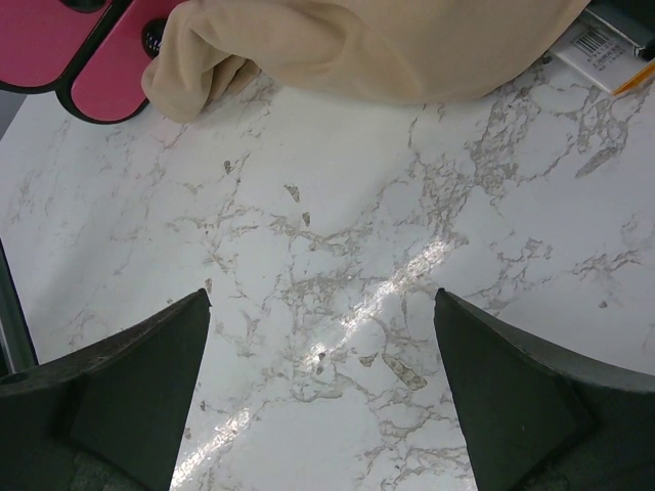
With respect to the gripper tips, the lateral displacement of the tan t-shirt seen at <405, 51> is four centimetres right.
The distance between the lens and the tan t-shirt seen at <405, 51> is seventeen centimetres.
